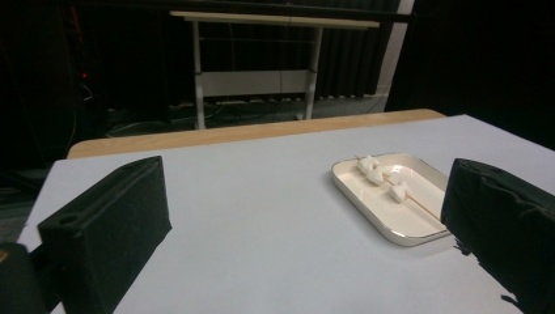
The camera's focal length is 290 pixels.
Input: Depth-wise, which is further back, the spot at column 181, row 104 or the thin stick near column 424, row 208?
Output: the spot at column 181, row 104
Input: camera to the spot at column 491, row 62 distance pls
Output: 1.009m
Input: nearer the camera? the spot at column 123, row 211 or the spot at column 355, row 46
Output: the spot at column 123, row 211
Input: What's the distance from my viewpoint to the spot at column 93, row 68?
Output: 1.629m
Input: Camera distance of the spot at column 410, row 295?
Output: 0.243m
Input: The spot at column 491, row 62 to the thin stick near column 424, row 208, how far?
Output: 0.978m
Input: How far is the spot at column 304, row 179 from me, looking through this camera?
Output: 0.383m
